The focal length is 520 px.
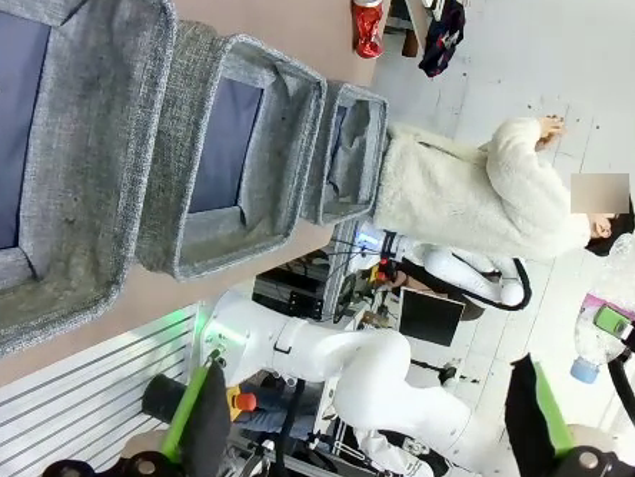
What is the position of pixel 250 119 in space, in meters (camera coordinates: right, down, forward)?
(-0.084, -0.148, 0.633)

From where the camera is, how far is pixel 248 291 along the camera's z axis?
1151 millimetres

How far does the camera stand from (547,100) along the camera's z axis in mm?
3413

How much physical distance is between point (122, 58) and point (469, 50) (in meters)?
3.655

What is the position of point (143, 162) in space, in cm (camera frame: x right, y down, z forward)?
(-11.8, -5.1, 33.7)

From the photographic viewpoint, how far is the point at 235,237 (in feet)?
2.116

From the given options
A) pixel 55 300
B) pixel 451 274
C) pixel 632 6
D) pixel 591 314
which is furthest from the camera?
pixel 632 6

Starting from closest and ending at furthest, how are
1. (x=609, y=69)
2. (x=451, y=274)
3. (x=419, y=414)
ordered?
(x=419, y=414)
(x=451, y=274)
(x=609, y=69)

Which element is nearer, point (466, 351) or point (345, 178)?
point (345, 178)

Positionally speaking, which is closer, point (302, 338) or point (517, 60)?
point (302, 338)

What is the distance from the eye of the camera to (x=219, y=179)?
0.611 m

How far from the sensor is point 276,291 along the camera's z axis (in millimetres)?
2267

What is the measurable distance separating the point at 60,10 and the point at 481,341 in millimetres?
3560

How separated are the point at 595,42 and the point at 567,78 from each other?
1.182ft

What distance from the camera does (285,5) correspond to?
2.071 feet

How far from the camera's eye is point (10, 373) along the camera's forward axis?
1.189ft

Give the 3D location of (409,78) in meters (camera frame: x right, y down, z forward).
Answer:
(0.687, -1.205, 3.734)

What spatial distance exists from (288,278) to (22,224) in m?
2.005

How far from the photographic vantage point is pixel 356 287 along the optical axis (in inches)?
92.58

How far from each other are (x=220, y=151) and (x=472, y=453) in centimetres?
68.1

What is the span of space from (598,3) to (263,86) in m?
3.173

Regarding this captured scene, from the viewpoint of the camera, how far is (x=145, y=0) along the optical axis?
29.9 cm
